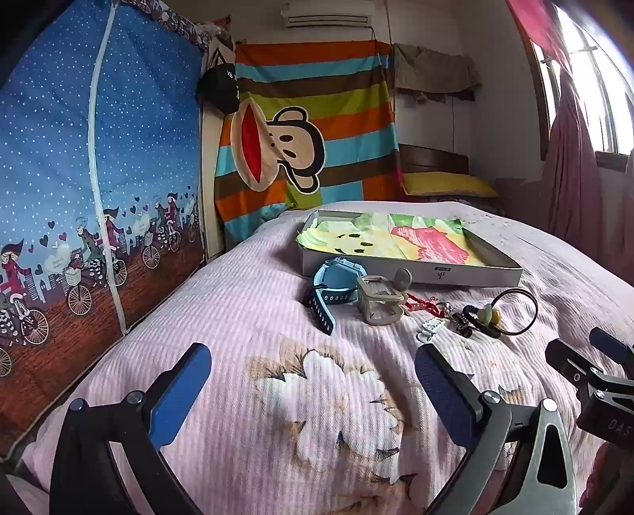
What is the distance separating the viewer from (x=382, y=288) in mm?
236

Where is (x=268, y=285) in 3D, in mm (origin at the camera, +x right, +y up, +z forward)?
(-46, -9, 248)

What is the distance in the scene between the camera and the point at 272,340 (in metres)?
0.175

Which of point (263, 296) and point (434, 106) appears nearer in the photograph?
point (263, 296)

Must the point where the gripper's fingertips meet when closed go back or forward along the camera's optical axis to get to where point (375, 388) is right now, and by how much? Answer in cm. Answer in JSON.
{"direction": "forward", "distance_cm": 2.4}

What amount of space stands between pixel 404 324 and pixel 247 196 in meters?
1.418

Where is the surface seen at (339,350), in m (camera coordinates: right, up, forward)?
(0.021, -0.058, 0.184)

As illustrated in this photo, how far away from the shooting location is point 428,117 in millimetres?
1521

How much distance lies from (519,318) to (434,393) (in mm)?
252

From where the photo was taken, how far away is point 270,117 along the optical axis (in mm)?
1453

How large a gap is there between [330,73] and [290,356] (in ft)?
6.757

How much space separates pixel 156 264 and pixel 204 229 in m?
0.606

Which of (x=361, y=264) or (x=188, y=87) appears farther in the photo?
(x=188, y=87)

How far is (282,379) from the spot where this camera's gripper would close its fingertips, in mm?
42

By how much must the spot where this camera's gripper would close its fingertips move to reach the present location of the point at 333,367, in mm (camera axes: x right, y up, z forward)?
(15, -31, 36)

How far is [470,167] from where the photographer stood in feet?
5.252

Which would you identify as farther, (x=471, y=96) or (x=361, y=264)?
(x=471, y=96)

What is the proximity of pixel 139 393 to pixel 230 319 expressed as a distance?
12.4 centimetres

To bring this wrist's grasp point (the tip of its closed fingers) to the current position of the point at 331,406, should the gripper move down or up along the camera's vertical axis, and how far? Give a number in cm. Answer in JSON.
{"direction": "down", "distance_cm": 4.7}

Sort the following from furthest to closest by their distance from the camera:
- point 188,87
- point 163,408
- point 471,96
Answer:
point 471,96
point 188,87
point 163,408

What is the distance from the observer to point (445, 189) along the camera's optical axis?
1241 millimetres

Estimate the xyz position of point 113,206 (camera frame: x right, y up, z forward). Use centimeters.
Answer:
(-64.8, 22.7, 56.7)

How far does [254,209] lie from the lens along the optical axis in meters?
1.433

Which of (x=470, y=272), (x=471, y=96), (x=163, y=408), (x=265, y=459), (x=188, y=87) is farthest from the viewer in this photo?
(x=471, y=96)

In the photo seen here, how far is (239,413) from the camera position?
0.128m

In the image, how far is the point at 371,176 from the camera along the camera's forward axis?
155.5cm

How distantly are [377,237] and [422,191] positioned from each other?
104.9 cm
